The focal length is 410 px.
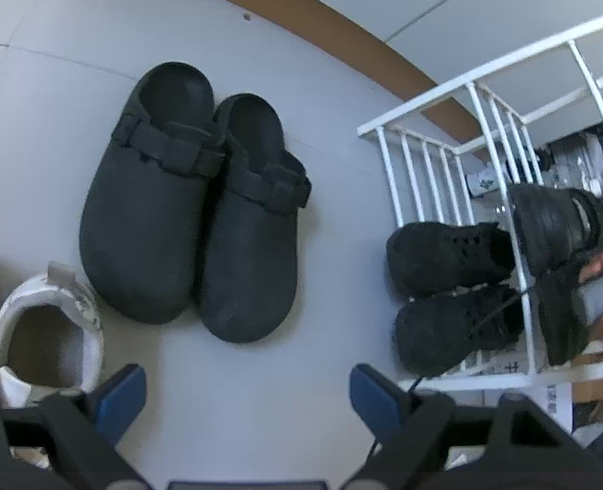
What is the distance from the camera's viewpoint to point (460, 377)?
0.479m

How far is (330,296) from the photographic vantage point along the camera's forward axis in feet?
1.585

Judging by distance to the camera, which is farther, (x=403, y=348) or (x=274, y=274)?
(x=403, y=348)

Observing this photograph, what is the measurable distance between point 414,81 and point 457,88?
18.2cm

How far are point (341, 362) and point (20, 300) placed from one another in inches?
14.26

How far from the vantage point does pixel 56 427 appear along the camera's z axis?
65 millimetres

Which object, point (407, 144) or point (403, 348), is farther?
point (407, 144)

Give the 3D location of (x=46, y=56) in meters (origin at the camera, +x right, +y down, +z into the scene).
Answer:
(-0.252, -0.202, 0.328)

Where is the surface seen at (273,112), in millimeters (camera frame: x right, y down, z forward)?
(-29, -151, 449)

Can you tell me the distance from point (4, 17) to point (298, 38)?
411 mm

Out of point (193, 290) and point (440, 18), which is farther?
point (440, 18)

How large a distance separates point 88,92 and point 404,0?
423 millimetres

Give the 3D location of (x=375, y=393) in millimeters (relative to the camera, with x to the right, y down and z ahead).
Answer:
(23, 43, 113)

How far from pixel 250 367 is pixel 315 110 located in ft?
1.151

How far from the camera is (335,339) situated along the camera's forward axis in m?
0.475

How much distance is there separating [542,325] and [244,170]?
0.359 m

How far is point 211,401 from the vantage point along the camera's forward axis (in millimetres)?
360

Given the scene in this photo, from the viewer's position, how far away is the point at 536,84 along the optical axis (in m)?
0.582

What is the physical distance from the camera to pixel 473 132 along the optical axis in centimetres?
75.9

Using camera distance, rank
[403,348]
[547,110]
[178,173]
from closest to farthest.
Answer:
[178,173], [403,348], [547,110]

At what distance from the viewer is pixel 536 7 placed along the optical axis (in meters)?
0.444

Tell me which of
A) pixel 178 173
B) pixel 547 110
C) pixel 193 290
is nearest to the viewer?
pixel 178 173

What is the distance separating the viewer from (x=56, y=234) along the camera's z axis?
1.004 ft
